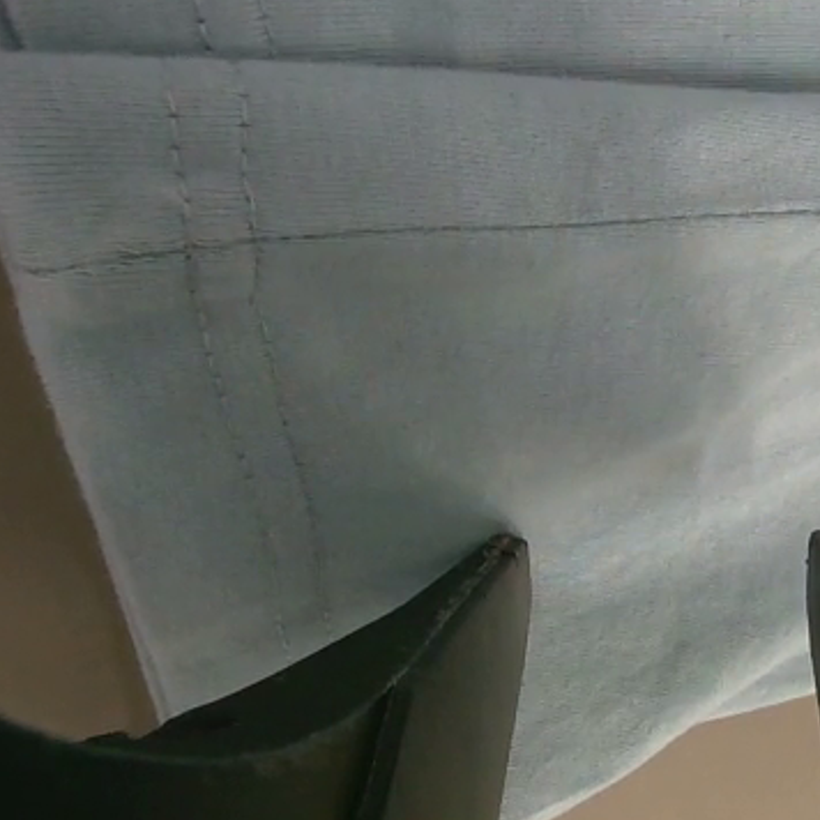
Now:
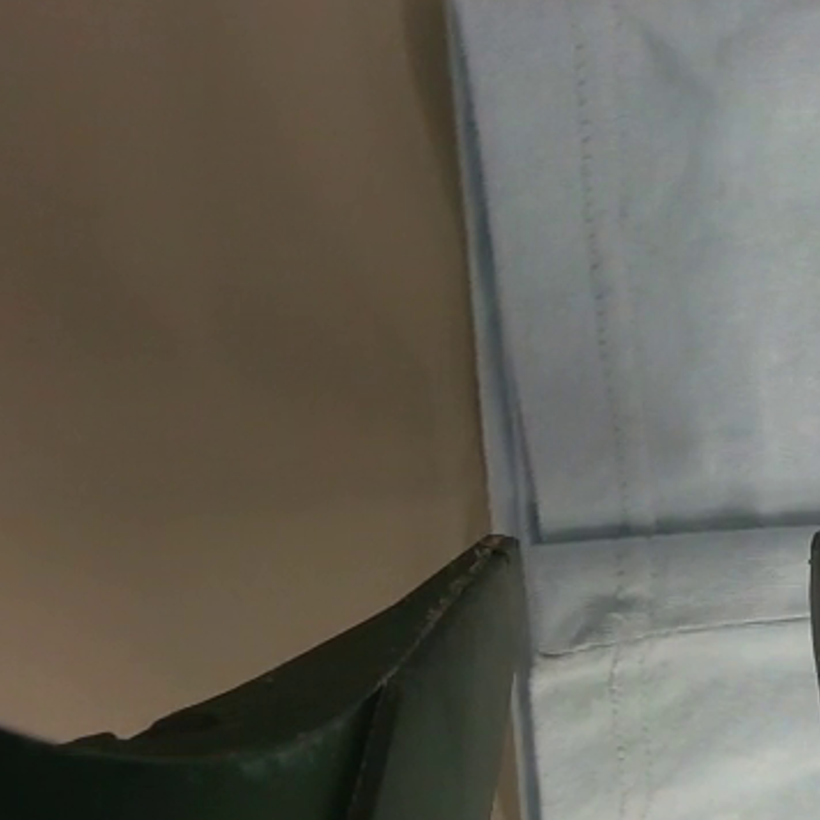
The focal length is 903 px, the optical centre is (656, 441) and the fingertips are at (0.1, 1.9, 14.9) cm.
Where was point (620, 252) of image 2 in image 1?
out of view
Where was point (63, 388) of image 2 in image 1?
out of view
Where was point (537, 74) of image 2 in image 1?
out of view
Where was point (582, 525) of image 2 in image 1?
[113, 29]
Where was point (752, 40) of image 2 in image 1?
out of view
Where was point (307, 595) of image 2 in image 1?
out of view
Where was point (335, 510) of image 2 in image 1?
out of view
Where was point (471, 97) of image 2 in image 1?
out of view
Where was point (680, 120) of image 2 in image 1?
out of view
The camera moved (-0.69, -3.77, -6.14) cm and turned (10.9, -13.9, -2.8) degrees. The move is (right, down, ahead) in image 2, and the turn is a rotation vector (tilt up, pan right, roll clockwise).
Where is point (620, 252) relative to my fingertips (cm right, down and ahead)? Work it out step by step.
Match in image 1: out of view, so can't triangulate
Depth ≈ 15.2 cm
Right of the camera = (x − centre x) × depth / focal length = (620 − 656) × 15.2 / 903 = -0.6 cm
Down from the camera = (y − centre y) × depth / focal length = (252 − 441) × 15.2 / 903 = -3.2 cm
Offset = (right, down, depth) − fingertips = (-0.6, -3.2, 15.2) − (0.1, 1.9, 14.9) = (-0.7, -5.1, 0.3) cm
Between the fingers? no
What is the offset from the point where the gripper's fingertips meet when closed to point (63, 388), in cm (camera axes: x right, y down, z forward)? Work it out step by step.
Match in image 1: out of view, so can't triangulate
Depth ≈ 13.7 cm
Right of the camera = (x − centre x) × depth / focal length = (63 − 656) × 13.7 / 903 = -9.0 cm
Down from the camera = (y − centre y) × depth / focal length = (388 − 441) × 13.7 / 903 = -0.8 cm
Offset = (right, down, depth) − fingertips = (-9.0, -0.8, 13.7) − (0.1, 1.9, 14.9) = (-9.1, -2.7, -1.2) cm
Between the fingers? no
